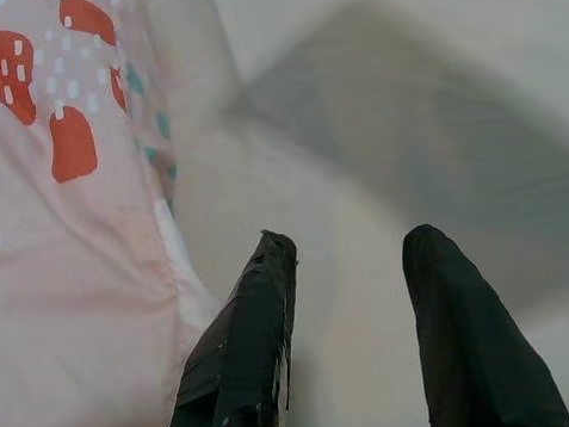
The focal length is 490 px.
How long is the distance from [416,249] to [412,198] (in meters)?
0.14

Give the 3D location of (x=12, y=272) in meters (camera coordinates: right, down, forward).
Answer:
(-0.084, 0.018, 0.154)

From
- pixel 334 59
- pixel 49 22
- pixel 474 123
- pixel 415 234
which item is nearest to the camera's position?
pixel 415 234

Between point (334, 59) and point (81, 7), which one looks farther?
point (334, 59)

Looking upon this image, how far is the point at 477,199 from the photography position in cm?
22.7

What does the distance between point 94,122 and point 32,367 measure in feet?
0.29

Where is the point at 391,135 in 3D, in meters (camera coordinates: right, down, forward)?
(0.057, -0.041, 0.257)

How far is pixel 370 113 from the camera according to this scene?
26.8 cm

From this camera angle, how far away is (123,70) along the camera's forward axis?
21.5 centimetres

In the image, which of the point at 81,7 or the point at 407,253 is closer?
the point at 407,253

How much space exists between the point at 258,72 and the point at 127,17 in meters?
0.09

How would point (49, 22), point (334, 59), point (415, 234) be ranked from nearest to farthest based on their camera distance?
1. point (415, 234)
2. point (49, 22)
3. point (334, 59)

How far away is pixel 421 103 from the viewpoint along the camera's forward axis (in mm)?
264

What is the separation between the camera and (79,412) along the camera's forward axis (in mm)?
146

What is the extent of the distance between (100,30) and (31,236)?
10.6cm

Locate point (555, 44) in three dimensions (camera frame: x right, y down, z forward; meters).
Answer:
(0.154, -0.096, 0.269)

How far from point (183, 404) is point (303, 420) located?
0.486 ft

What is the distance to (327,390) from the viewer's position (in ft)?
0.67

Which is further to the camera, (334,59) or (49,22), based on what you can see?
(334,59)

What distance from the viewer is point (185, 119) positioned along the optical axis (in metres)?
0.30

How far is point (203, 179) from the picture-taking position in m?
0.28

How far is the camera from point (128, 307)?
163 millimetres

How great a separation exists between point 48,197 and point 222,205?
10.6 cm
